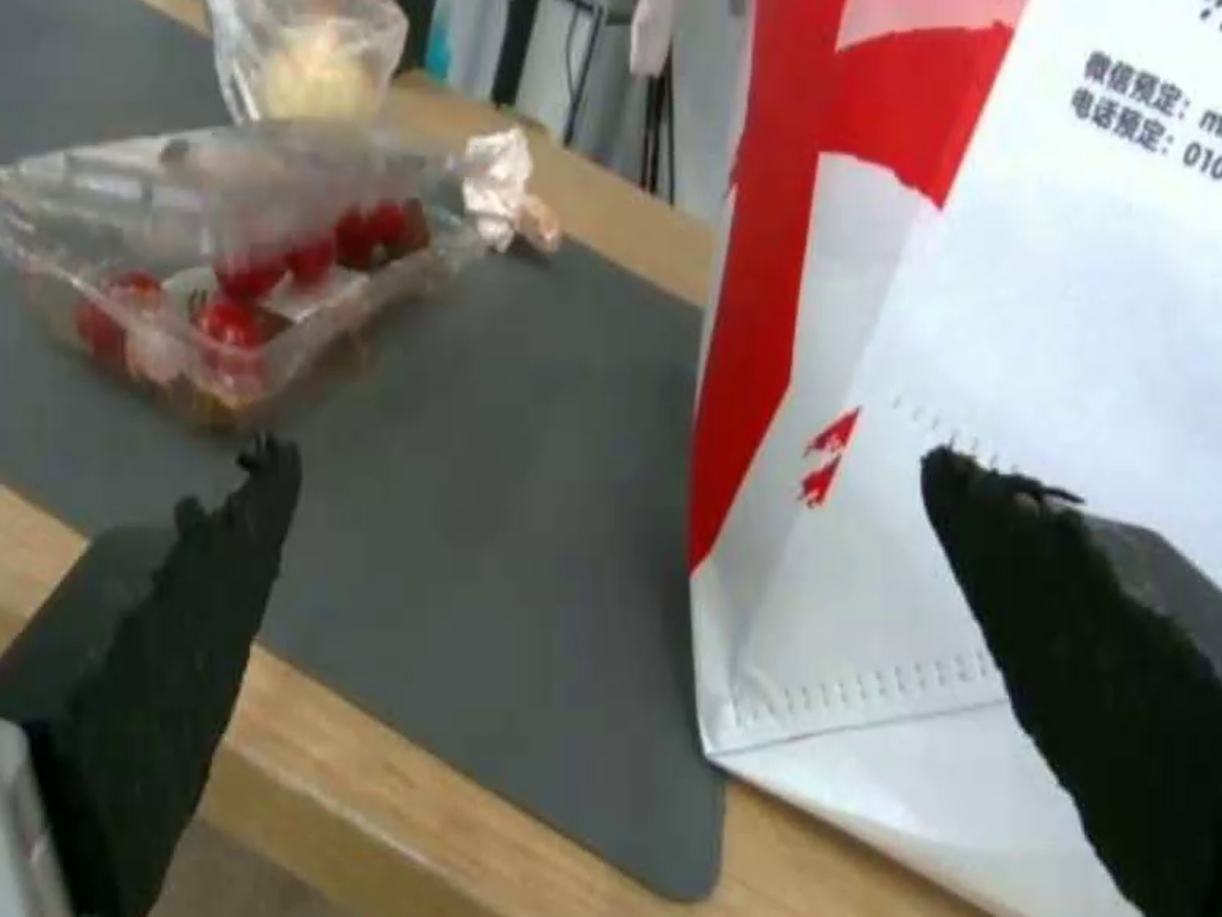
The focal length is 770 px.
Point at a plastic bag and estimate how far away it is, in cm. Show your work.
Location: (309, 38)
Opposite edges: (207, 10), (397, 5)
Apparent size = √((397 - 207)² + (10 - 5)²) = 190 px
Physical size ≈ 10.8 cm
Distance = focal length · physical size / apparent size = 770 · 10.8 / 190 = 43.8 cm
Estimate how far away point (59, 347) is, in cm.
26.0
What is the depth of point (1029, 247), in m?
0.18
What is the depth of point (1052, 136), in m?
0.17
